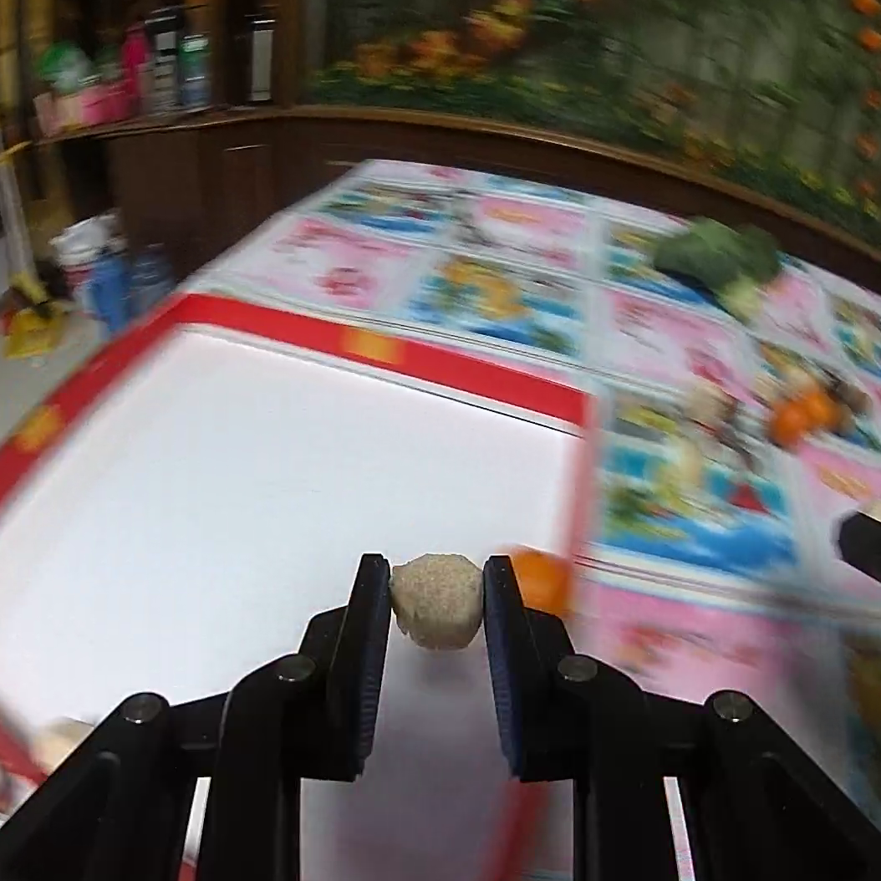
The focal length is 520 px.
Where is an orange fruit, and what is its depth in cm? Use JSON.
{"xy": [541, 574], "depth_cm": 16.6}
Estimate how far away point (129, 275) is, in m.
1.266
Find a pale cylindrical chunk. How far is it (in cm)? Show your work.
Position in the image: (434, 589)
Edges: (436, 554), (436, 649)
Span in pixels = 649 − 554 = 95 px
Actual span ≈ 2.2 cm
Depth = focal length × actual span ÷ span in pixels = 520 × 2.2 ÷ 95 = 12.0 cm
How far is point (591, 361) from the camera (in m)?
0.319
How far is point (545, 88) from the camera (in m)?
1.024
